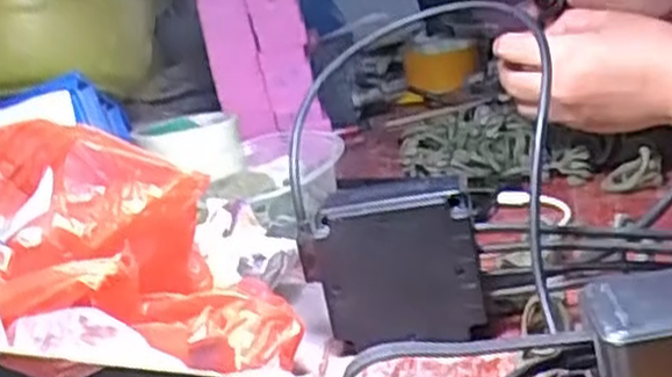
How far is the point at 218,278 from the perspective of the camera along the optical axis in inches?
19.22

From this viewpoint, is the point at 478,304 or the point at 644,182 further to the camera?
the point at 644,182

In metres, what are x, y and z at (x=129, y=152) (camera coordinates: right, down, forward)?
(-0.094, -0.016, 0.407)

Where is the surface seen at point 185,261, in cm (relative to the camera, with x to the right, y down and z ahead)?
(-7.6, 3.7, 45.3)

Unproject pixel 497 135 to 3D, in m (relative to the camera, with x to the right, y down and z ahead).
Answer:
(0.126, -0.042, 0.703)

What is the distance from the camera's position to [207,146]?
0.69 m

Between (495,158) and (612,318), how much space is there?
0.37 metres

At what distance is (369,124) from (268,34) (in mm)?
179

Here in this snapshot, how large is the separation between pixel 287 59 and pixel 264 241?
1.103 ft

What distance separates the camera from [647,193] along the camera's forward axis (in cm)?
59.1

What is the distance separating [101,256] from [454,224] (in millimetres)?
165

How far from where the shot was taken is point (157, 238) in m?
0.43

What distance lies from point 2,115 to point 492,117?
364 mm

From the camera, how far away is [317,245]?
448 mm

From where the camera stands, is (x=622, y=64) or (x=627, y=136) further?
(x=627, y=136)

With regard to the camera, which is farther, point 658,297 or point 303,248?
point 303,248

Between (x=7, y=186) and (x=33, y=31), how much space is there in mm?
328

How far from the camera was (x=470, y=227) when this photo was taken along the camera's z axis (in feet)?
1.41

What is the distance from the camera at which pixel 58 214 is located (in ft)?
1.30

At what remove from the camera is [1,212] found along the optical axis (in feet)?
1.30

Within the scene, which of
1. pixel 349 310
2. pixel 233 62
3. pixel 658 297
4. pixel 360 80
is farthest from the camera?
pixel 360 80

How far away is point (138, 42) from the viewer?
726 millimetres

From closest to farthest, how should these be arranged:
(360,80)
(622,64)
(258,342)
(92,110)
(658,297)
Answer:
1. (658,297)
2. (258,342)
3. (622,64)
4. (92,110)
5. (360,80)
